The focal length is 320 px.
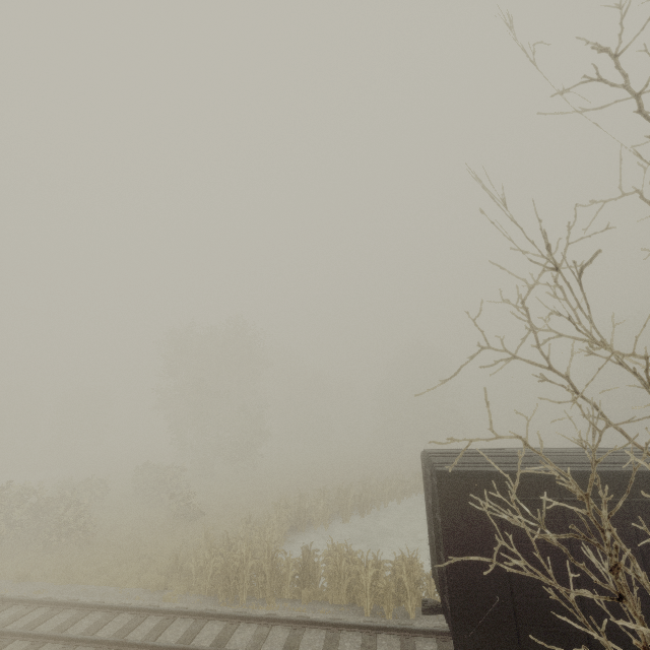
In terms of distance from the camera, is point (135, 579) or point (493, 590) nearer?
point (493, 590)

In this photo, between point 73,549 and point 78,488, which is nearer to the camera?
point 73,549

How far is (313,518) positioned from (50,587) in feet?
41.0

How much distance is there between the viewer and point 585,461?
25.6 feet

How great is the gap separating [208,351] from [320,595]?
3181cm

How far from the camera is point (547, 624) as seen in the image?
267 inches

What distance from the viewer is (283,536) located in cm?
1888

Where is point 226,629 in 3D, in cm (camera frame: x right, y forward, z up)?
(-291, 965, -903)

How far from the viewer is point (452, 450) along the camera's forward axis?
9.48m

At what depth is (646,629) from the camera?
2225 millimetres

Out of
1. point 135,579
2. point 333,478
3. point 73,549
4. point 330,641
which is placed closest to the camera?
point 330,641

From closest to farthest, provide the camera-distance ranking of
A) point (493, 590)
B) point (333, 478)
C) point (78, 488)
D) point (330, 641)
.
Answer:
point (493, 590) < point (330, 641) < point (78, 488) < point (333, 478)

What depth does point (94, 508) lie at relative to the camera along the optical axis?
24.2 metres

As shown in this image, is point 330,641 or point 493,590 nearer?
point 493,590
